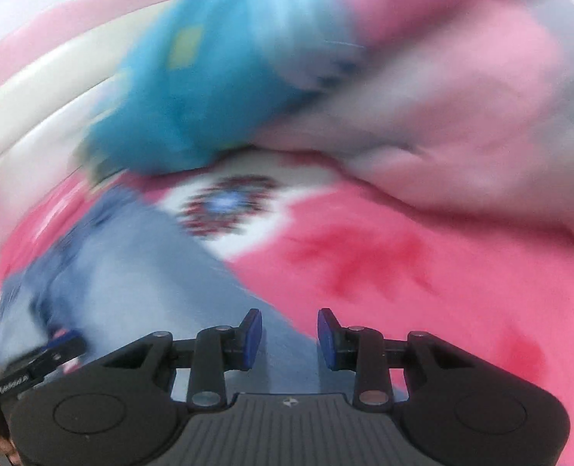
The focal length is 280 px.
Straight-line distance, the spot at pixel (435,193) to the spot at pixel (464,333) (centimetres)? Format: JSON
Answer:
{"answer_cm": 13.0}
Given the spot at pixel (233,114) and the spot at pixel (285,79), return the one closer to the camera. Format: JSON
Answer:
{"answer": "spot at pixel (285,79)"}
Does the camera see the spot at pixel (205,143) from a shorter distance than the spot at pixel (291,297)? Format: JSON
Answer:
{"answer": false}
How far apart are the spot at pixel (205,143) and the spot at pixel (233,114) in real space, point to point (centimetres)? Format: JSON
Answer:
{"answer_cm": 8.5}
